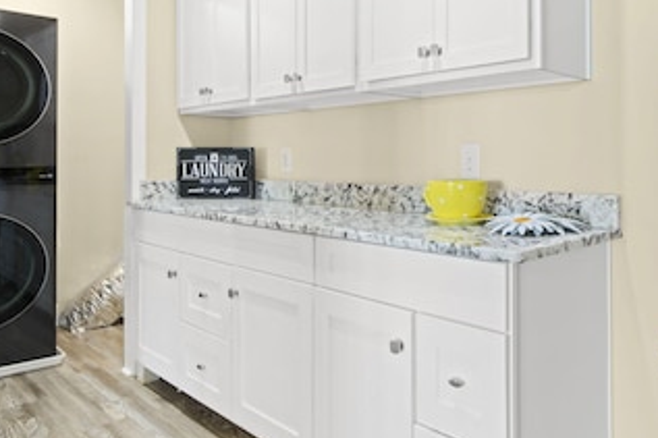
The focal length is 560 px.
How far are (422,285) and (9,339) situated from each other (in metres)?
2.65

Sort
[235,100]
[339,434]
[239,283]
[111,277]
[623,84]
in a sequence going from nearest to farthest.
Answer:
1. [623,84]
2. [339,434]
3. [239,283]
4. [235,100]
5. [111,277]

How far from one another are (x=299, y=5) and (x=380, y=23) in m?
0.55

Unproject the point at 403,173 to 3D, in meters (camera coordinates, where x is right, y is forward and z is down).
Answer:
(0.33, 2.36, -0.20)

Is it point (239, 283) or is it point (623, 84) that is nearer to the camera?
point (623, 84)

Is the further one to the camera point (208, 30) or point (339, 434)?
point (208, 30)

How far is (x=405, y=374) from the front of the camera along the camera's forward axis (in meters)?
1.63

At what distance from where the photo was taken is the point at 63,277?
4.27 meters

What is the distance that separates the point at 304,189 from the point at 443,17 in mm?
1365

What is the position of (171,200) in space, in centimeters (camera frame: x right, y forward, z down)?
(-78, 324, -12)

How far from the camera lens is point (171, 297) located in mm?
2848

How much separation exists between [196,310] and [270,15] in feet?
4.38

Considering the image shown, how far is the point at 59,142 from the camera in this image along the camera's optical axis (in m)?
4.12

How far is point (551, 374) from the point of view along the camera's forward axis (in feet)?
4.84

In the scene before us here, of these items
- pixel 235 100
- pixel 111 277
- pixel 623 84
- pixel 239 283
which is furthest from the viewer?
pixel 111 277

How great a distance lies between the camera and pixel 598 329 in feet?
5.39

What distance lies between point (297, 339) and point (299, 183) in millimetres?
1113

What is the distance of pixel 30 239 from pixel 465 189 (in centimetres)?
256

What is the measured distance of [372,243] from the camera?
1699 mm

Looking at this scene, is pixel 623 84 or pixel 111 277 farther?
pixel 111 277

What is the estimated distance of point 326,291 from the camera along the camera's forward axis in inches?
74.3

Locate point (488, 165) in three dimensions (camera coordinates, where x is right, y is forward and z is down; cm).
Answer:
(59, 199, -20)

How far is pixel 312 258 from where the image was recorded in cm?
194
